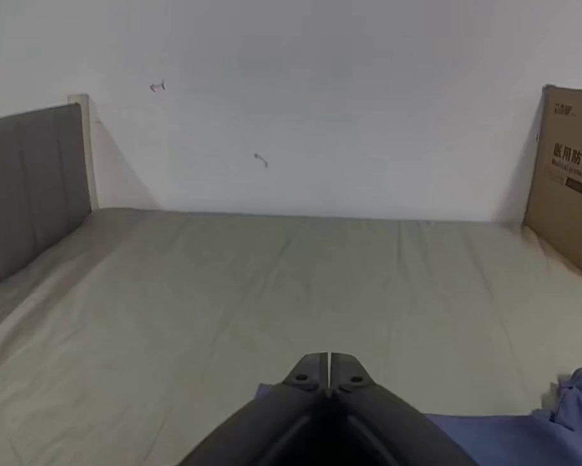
From the viewpoint of this shot, is point 569,28 under 2000 mm away? Answer: Yes.
Of point 303,130 and point 175,282, is the latter farther from the camera? Answer: No.
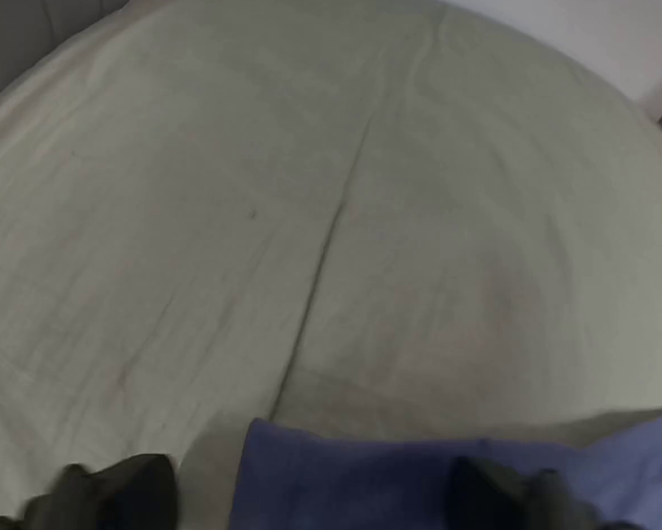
From the viewpoint of this shot, is point 399,474 under 54 mm away? Answer: No.
Of point 338,45 and point 460,343, is the latter farther from the camera? Answer: No.
